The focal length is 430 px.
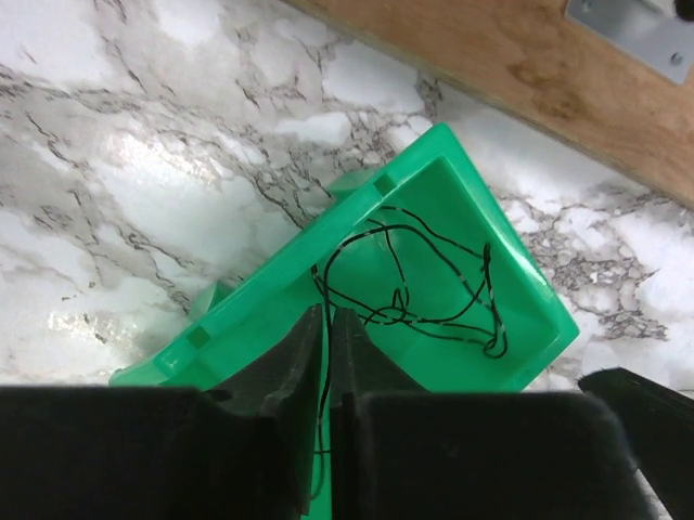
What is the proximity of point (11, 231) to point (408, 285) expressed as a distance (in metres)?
0.20

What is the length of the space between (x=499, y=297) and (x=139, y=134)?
19.9cm

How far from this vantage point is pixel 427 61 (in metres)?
0.23

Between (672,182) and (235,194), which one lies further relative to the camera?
(672,182)

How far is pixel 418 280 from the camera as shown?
9.98 inches

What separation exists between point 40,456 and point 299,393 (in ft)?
0.22

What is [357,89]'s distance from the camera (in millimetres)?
231

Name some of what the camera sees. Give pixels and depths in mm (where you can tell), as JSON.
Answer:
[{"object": "green bin", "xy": [455, 190], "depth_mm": 175}, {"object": "thin dark cable", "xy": [402, 275]}]

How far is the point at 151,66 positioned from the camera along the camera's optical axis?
0.20 meters

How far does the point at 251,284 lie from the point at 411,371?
0.416 ft

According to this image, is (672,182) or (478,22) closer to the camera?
(478,22)

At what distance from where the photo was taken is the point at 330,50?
0.22m

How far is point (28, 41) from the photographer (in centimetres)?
19.0

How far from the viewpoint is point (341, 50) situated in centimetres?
22.6

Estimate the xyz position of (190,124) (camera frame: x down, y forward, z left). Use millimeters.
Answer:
(-71, 212, 80)

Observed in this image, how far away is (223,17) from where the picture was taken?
20.8 centimetres

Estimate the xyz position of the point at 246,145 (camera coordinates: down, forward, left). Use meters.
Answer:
(-0.062, 0.221, 0.054)

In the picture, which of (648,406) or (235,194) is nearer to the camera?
(648,406)
